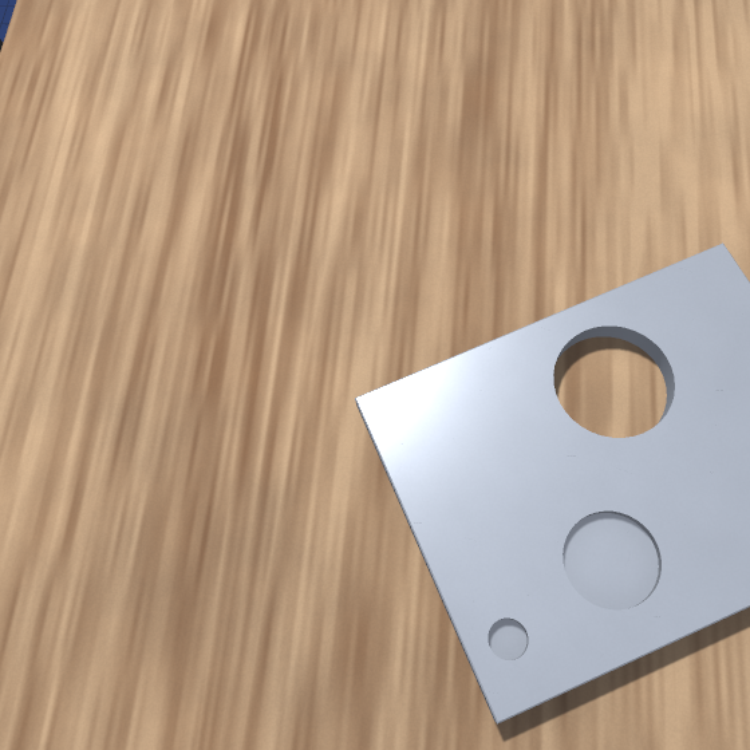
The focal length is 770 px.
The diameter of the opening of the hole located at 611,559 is 1.2 inches.
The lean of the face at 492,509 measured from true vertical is 90 deg.
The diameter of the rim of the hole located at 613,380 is 1.6 inches.
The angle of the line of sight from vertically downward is 20 deg.
